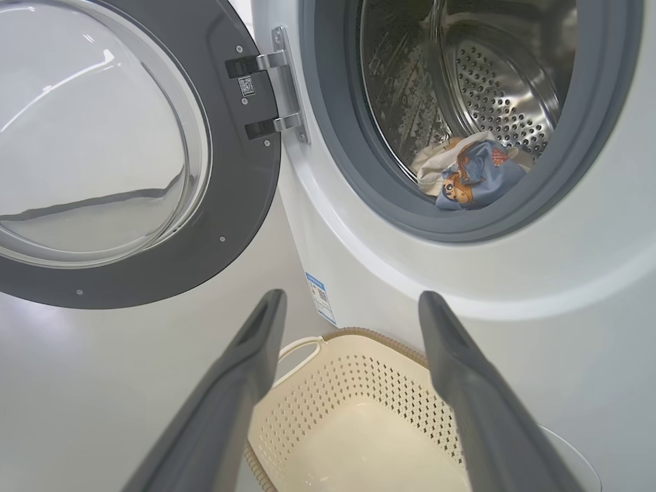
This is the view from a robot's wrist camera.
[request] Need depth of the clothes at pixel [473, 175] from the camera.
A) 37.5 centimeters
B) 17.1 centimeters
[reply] A) 37.5 centimeters
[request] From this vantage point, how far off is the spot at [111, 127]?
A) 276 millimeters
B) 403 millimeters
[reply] B) 403 millimeters
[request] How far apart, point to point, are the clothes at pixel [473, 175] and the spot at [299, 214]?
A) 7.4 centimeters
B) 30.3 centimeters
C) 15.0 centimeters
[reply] B) 30.3 centimeters
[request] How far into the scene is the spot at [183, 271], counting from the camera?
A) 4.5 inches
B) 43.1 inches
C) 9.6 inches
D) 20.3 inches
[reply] D) 20.3 inches
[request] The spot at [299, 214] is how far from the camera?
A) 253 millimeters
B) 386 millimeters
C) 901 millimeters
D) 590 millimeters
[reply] D) 590 millimeters
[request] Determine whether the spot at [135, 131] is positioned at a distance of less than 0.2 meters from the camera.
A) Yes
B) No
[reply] B) No
